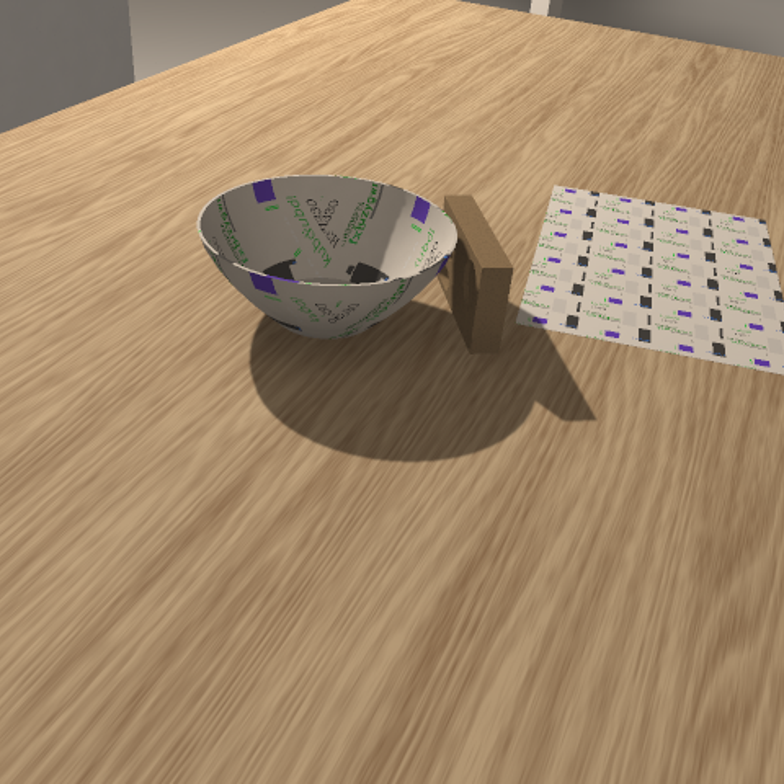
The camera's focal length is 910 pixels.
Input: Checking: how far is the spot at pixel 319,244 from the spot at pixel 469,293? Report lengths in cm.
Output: ~14 centimetres
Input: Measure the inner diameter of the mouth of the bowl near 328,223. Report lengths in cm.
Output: ~18 centimetres
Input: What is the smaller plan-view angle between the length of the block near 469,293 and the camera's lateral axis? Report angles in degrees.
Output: ~81 deg
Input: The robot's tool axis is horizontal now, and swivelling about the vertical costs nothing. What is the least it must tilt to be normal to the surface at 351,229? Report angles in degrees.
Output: ~38 deg
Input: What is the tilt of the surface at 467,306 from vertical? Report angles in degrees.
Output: ~6 deg
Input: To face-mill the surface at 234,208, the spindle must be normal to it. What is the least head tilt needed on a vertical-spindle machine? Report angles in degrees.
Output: ~64 deg
